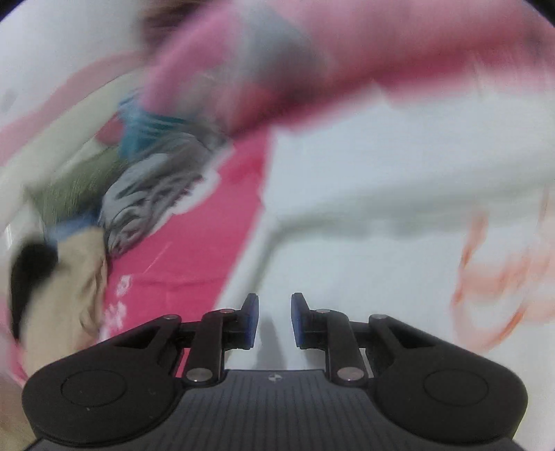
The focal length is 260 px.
(1) How far from the camera would you say the spot at pixel 408,289 is (millimeters)? No need to be exact.
Solution: ~149 mm
(2) How far from the camera would you say the spot at pixel 349,183 is (millimeters)? No need to be exact.
Solution: ~223 mm
(3) How far from the camera would you say the spot at pixel 214,374 is (millimeters)? No need to be exact.
Solution: ~60 mm
(4) How far from the camera would you say the spot at pixel 204,73 is (millimeters)? No need to be exact.
Solution: ~386 mm
(5) How far from the camera would you say the spot at pixel 454,327 is (millimeters)? No need to be exact.
Solution: ~117 mm
(6) How far from the camera would you say the spot at pixel 304,155 is (millimeters)? No need to be exact.
Solution: ~293 mm
(7) the depth at the spot at pixel 477,224 (millimeters)? No need to be exact.
Solution: ~145 mm
(8) distance from the spot at pixel 408,289 to the spot at pixel 304,155 (millimeters)? No need to be exact.
Solution: ~201 mm
